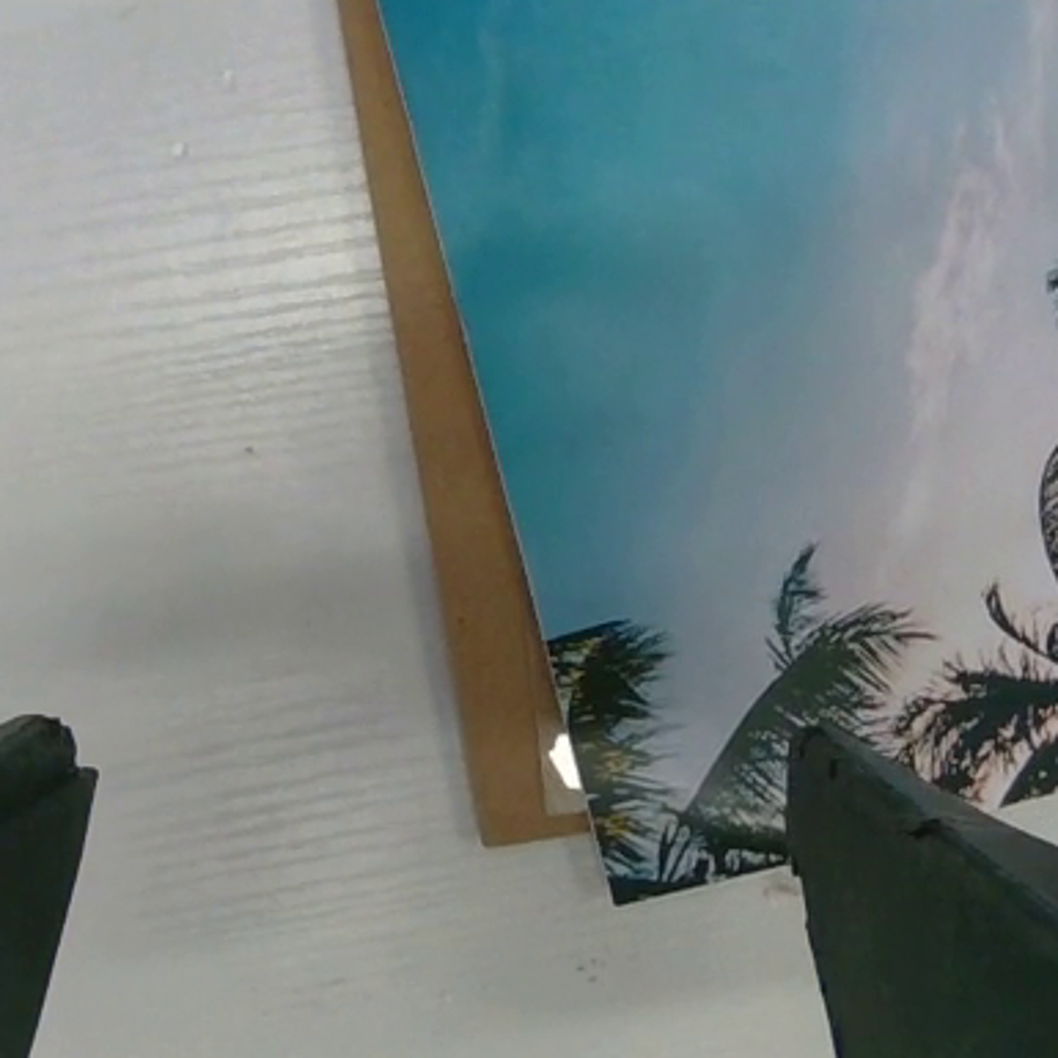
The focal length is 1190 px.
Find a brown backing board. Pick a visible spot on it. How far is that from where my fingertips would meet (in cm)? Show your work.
Where the fingertips would meet: at (427, 746), depth ≈ 14.9 cm
Brown backing board: at (512, 721), depth ≈ 21.8 cm
Forward = object depth - fingertip depth = 21.8 - 14.9 = 6.9 cm
Right of the fingertips ≈ 1.3 cm
Down from the fingertips ≈ 0.3 cm
Distance = √(forward² + right² + down²) = √(6.9² + 1.3² + 0.3²) = 7.0 cm
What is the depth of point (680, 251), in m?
0.201
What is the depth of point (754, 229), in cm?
20.0
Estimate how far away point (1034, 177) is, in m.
0.200
